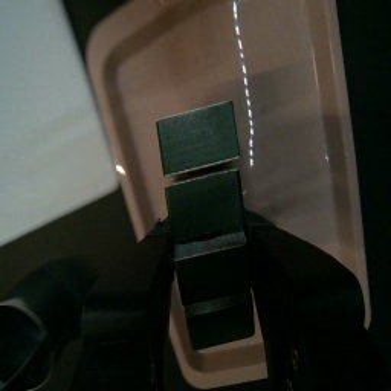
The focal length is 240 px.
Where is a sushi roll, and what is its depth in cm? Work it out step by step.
Location: (199, 145)
Edges: (159, 149), (236, 129)
Span in pixels = sqrt((236 - 159)**2 + (149 - 129)**2) = 80 px
Physical span ~ 3.2 cm
Distance = focal length * physical span / span in pixels = 240 * 3.2 / 80 = 9.6 cm
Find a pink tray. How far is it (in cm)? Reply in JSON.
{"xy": [304, 153], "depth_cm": 17.0}
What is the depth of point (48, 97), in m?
0.169
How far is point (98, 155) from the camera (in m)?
0.176
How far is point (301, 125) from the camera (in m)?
0.167
